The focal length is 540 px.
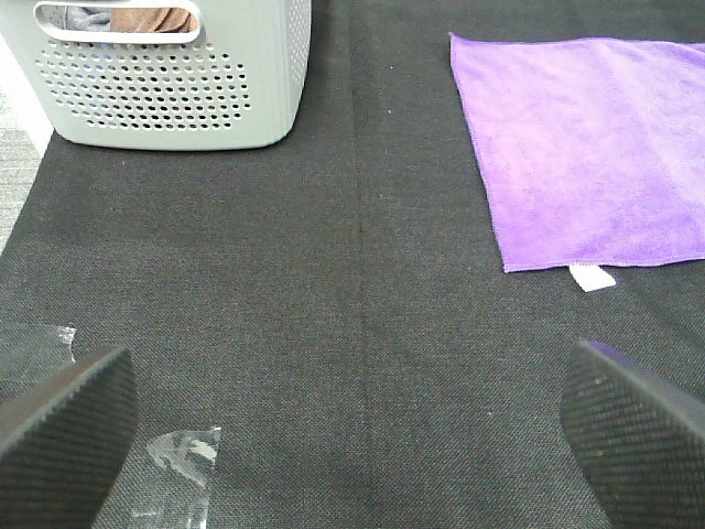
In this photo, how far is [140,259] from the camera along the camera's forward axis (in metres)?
0.409

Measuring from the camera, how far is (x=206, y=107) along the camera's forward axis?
0.443 meters

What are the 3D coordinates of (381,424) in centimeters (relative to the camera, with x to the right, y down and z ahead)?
(1.9, 11.2, 33.3)

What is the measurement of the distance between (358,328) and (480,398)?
0.091m

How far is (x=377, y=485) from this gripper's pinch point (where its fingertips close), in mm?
219

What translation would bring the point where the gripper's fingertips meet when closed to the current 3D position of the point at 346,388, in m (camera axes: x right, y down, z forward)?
(-0.002, 0.063, 0.226)

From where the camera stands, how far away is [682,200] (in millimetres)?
453

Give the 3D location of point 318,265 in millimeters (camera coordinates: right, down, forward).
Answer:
(-24, 19, 408)

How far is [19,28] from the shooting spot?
1.243 feet

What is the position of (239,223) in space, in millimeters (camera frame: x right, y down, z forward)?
(-88, -14, 433)

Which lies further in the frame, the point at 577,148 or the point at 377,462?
the point at 577,148

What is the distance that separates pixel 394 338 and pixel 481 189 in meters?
0.164

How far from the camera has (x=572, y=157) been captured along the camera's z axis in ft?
1.590

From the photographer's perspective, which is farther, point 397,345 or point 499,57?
point 499,57

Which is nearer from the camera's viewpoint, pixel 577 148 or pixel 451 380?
pixel 451 380

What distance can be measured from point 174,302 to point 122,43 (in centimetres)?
18.7

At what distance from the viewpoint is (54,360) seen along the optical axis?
0.357 metres

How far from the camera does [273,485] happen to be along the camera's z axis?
0.310 metres

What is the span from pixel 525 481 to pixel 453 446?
0.043m

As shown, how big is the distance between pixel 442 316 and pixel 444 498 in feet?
0.386

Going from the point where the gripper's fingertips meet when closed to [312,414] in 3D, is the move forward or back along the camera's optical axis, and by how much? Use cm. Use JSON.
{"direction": "forward", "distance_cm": 21.5}

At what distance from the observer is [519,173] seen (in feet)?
1.547

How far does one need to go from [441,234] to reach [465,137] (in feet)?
0.396

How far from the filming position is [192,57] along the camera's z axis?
403mm

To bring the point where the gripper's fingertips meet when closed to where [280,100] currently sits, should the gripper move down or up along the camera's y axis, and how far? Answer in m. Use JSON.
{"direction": "up", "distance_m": 0.149}
